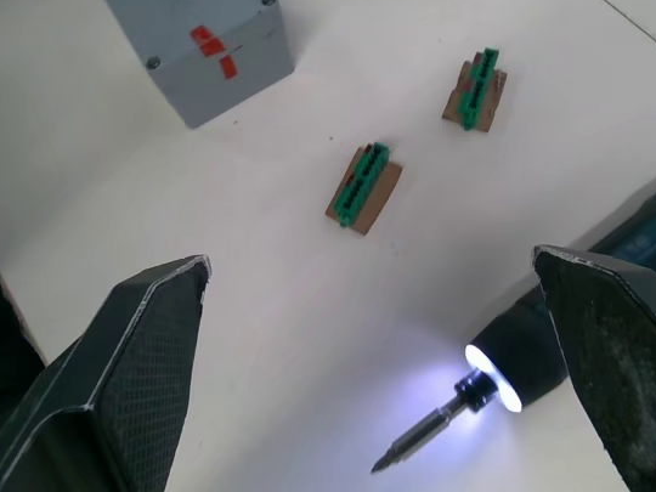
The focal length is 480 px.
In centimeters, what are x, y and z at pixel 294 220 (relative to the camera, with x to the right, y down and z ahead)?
(-1.8, -1.4, 25.8)

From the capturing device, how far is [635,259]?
20.2 cm

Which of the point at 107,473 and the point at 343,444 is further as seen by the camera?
the point at 343,444

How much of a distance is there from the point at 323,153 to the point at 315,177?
15 millimetres

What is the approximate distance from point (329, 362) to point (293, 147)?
4.73 inches

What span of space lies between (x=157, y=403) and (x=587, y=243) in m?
0.225

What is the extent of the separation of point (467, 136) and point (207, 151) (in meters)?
0.148

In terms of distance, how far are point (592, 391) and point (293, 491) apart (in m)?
0.172

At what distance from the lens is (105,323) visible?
0.070 metres

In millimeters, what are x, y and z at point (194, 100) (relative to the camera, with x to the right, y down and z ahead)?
(-71, -78, 255)

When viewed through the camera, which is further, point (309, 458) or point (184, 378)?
point (309, 458)

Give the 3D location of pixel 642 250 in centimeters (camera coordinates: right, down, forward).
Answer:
(13.7, 0.2, 20.2)

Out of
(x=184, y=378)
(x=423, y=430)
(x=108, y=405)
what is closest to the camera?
(x=108, y=405)

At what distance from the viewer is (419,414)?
0.220 metres

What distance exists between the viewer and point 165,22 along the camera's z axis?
0.231 metres

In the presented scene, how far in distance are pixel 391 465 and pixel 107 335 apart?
17.6 centimetres

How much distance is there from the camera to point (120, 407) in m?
0.064

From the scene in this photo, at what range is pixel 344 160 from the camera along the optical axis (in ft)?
0.867

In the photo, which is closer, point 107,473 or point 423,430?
point 107,473

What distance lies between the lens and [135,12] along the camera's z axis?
23.3cm

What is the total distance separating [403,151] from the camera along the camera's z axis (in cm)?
26.2

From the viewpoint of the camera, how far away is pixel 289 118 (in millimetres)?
276

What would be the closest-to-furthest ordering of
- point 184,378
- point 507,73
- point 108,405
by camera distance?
point 108,405 < point 184,378 < point 507,73
